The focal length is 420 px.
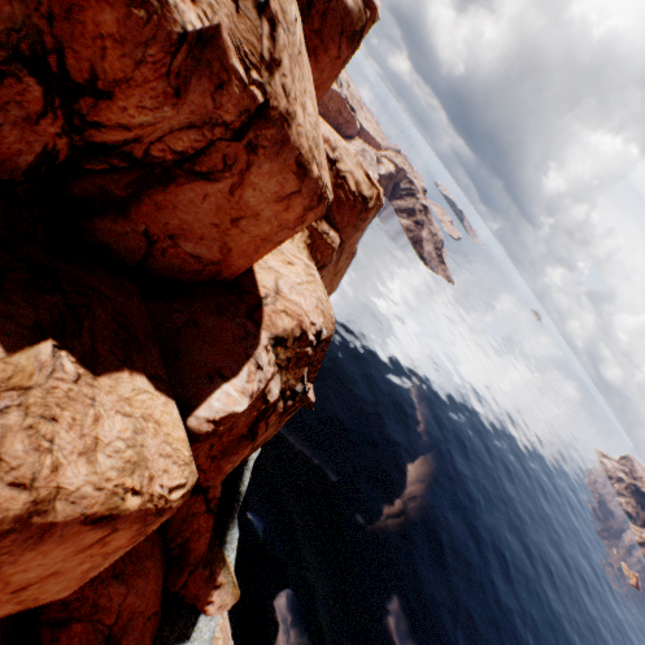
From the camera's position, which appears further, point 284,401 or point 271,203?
point 284,401

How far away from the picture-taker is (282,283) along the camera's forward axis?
85.6 feet

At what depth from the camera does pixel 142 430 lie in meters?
14.1

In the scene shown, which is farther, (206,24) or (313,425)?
(313,425)

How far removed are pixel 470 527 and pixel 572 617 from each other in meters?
32.9

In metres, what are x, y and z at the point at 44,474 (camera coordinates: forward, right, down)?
(10.51, -7.47, 4.09)

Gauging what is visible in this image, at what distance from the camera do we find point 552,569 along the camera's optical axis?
77.0 metres

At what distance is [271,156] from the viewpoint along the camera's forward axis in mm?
17771

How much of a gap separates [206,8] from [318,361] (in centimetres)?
2095

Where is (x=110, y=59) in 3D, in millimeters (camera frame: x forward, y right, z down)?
(11045, -5446, -6689)

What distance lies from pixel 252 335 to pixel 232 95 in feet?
38.8

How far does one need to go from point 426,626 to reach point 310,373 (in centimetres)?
3313

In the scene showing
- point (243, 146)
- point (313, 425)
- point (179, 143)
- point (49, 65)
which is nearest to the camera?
point (49, 65)

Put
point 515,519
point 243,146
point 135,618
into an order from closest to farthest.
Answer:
point 243,146 → point 135,618 → point 515,519

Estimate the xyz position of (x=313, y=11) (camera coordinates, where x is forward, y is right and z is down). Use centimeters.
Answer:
(2094, -50, -1454)

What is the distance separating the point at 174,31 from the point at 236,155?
5497 mm

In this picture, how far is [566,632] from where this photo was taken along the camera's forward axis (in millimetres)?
66500

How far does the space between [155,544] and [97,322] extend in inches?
578

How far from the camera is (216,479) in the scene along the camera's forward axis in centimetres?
2217

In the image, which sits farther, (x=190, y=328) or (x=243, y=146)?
(x=190, y=328)

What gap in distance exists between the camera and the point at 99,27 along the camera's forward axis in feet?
34.4

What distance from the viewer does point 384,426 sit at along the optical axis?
59.1 meters

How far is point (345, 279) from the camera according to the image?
259 feet
